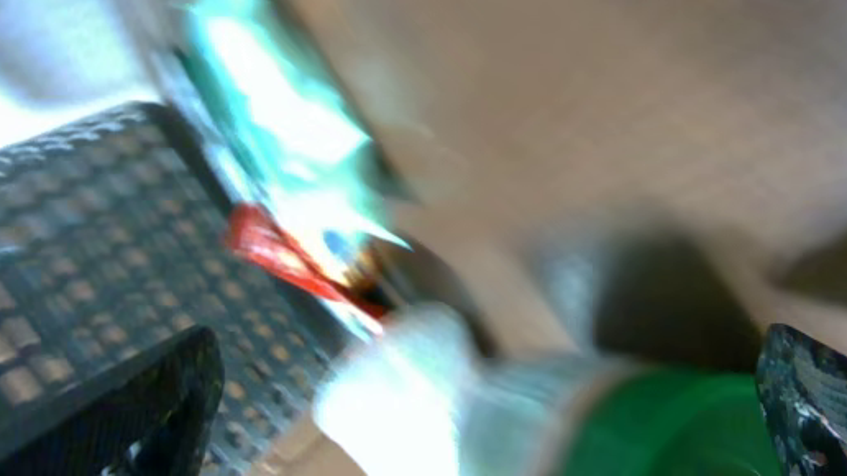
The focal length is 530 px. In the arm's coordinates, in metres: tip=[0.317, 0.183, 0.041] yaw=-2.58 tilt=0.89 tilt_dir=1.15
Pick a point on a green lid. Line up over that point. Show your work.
Green lid: pixel (675, 425)
Where the gripper would land: (650, 214)
Error right in the picture ≈ 0.029 m
Error up in the picture ≈ -0.014 m
Picture right, in the arm's axes = (cos(yaw), sin(yaw)) = (cos(-2.58), sin(-2.58)) = (-0.846, -0.533)
Picture up, in the arm's axes = (-sin(yaw), cos(yaw)) = (0.533, -0.846)
Move = error right × picture right + error up × picture up = 0.029 × (-0.846, -0.533) + (-0.014) × (0.533, -0.846) = (-0.032, -0.004) m
New position = tip + move = (0.317, 0.183) + (-0.032, -0.004) = (0.285, 0.179) m
Distance to move = √((-0.032)² + (-0.004)²) = 0.032 m
Lined up already (within 0.02 m)? 0.032 ≥ 0.02, so no
